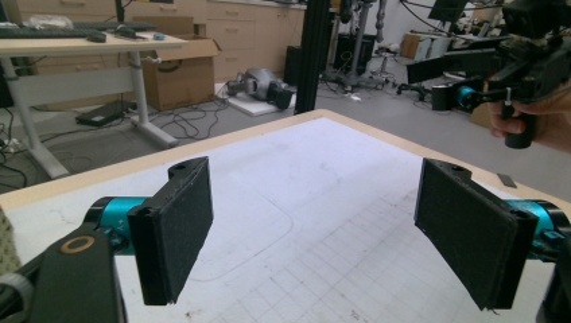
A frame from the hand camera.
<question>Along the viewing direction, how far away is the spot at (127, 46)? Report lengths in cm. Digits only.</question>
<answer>130.6</answer>
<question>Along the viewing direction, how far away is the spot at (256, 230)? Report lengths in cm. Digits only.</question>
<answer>34.7</answer>
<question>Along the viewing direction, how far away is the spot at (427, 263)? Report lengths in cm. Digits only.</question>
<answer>32.8</answer>
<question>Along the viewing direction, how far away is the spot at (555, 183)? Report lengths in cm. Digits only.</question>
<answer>194.6</answer>
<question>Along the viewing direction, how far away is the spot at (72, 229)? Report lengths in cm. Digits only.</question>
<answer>32.1</answer>
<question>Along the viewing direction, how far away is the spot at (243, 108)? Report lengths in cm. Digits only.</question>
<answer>250.4</answer>
